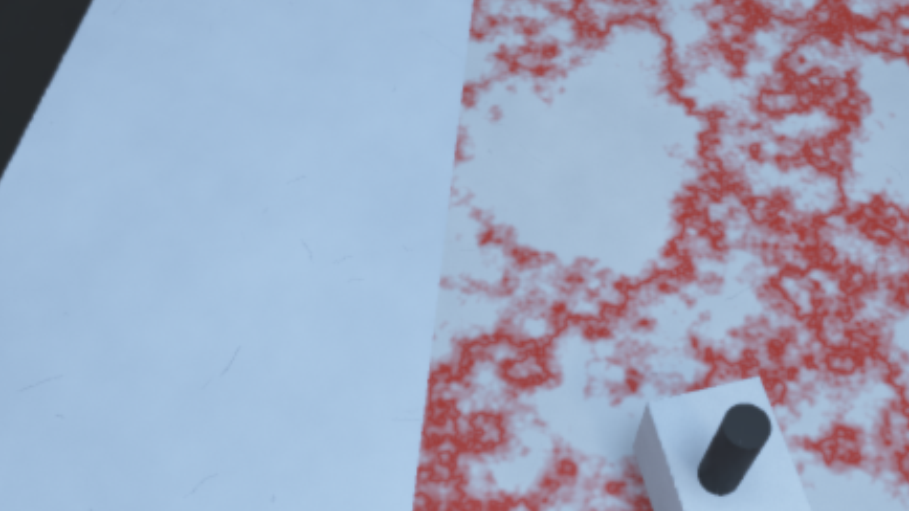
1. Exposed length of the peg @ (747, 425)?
1.7 in.
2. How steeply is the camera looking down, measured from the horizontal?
58 degrees.
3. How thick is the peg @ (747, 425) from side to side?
0.6 in.
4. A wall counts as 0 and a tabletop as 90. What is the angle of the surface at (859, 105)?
90 degrees.
